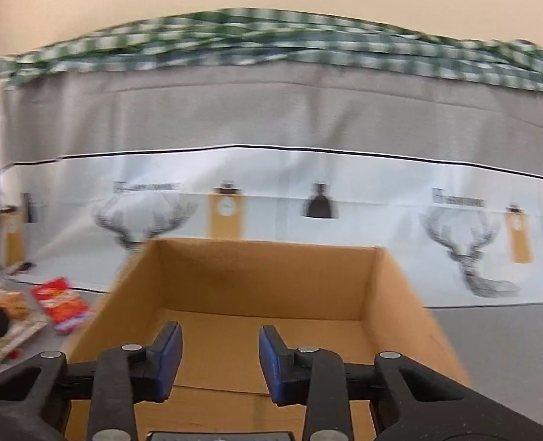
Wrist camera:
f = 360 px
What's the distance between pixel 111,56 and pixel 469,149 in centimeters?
I get 70.2 cm.
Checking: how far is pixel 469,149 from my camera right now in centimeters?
Its depth is about 65.3 cm.
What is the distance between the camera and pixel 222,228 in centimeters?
Maybe 62.9 cm.
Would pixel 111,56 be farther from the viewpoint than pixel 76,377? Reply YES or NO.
YES
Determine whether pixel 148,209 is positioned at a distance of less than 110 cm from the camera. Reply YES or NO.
YES
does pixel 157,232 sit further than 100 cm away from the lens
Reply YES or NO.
NO
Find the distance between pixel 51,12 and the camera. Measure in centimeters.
Estimated at 69.5 cm.
